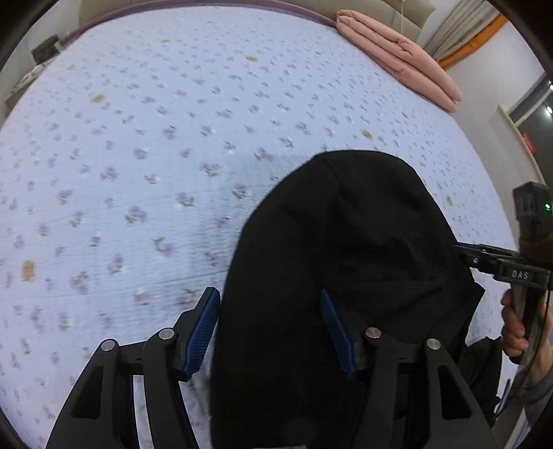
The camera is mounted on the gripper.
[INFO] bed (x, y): column 138, row 173
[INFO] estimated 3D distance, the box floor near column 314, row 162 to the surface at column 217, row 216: Not in the image.
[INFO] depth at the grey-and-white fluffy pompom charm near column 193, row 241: Not in frame.
